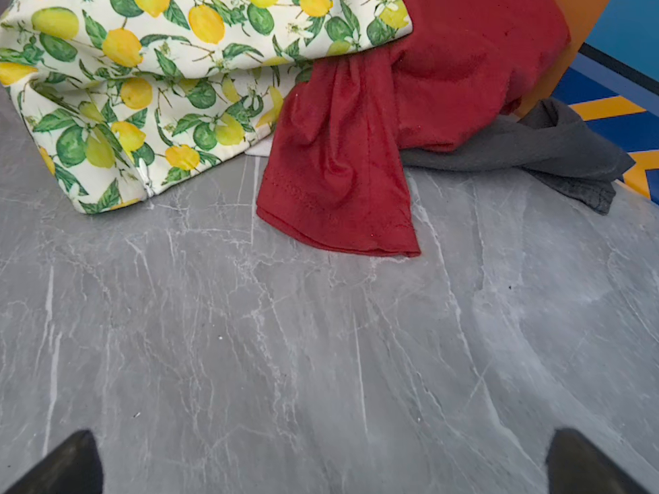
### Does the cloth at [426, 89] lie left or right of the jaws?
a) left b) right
b

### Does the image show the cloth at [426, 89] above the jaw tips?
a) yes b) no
a

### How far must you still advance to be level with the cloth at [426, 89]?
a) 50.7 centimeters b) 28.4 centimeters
b

